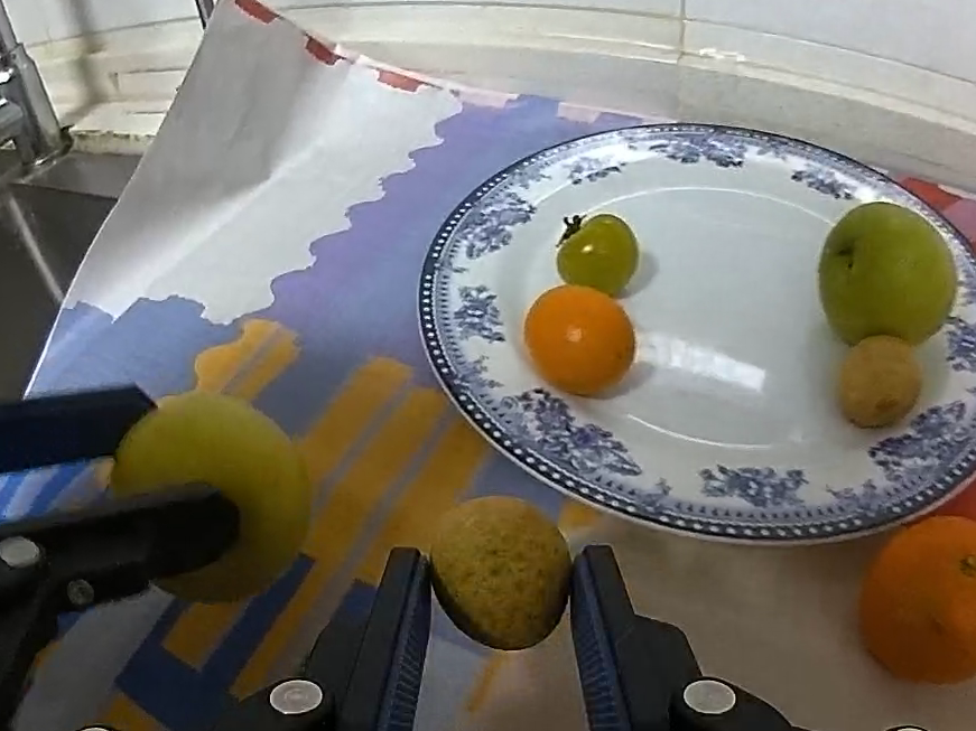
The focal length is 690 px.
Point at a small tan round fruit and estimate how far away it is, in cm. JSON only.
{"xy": [499, 558], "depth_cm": 11.4}
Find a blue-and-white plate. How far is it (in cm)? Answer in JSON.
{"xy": [723, 437], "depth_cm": 19.0}
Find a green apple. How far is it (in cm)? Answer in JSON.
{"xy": [884, 260], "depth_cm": 18.2}
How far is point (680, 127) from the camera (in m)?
0.30
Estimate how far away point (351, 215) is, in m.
0.30
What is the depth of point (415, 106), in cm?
35.0
